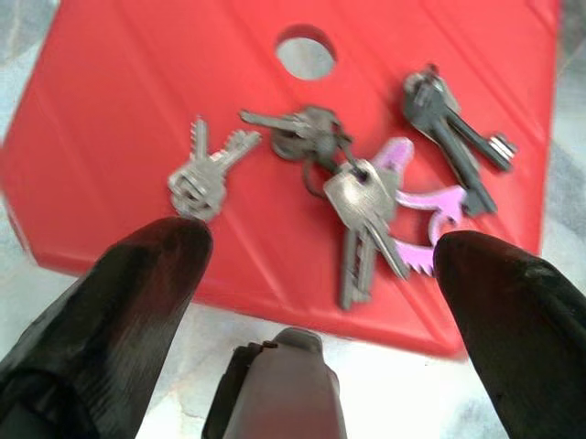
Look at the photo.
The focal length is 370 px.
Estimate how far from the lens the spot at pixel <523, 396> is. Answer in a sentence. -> The spot at pixel <523, 396> sits 67 mm from the camera.
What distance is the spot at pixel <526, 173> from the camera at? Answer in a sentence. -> The spot at pixel <526, 173> lies at roughly 167 mm from the camera.
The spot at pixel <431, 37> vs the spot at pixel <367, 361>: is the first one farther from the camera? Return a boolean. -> False
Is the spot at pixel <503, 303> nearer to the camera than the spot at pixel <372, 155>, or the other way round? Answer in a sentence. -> Weighing the spot at pixel <372, 155> against the spot at pixel <503, 303> for camera distance, the nearer is the spot at pixel <503, 303>.
